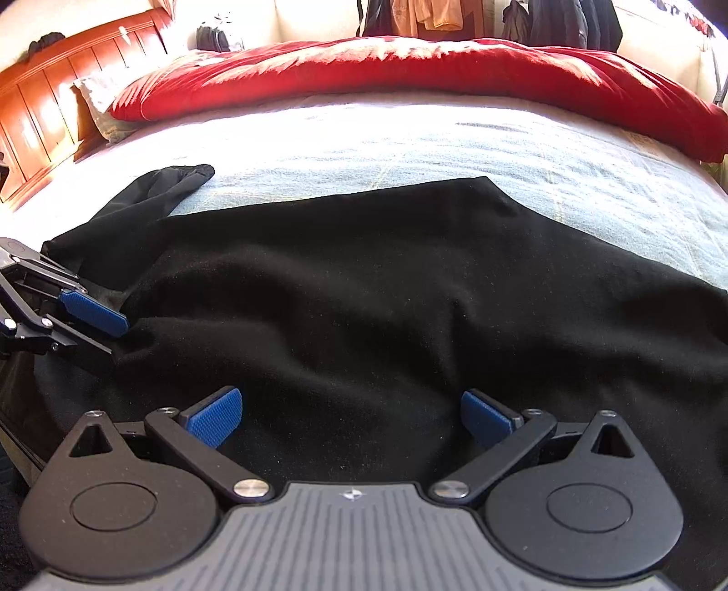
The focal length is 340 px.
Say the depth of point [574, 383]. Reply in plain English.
Estimated at 130 mm.
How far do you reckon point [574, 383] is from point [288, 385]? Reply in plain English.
Close to 133 mm.
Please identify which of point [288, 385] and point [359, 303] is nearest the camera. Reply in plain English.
Looks like point [288, 385].
